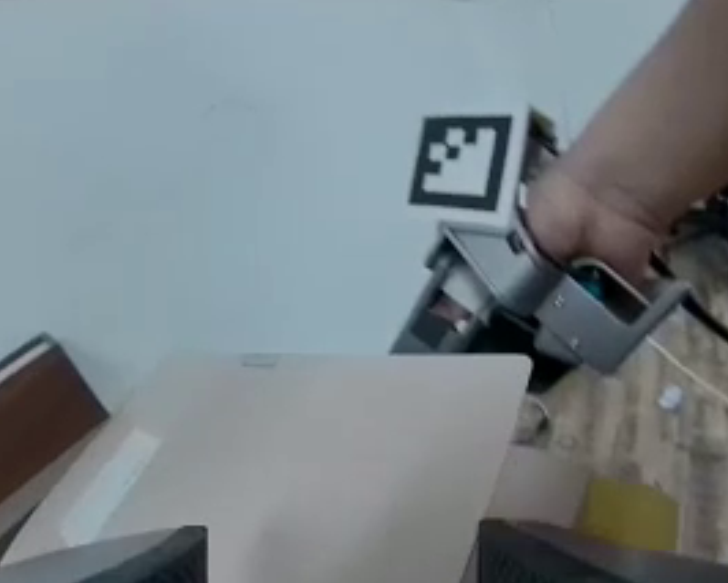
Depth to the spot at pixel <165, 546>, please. It's about 69 millimeters away.
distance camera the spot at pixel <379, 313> About 949 millimeters from the camera.
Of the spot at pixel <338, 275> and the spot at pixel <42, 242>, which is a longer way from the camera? The spot at pixel <338, 275> lies farther out.
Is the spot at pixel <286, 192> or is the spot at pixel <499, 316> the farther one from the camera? My answer is the spot at pixel <286, 192>.
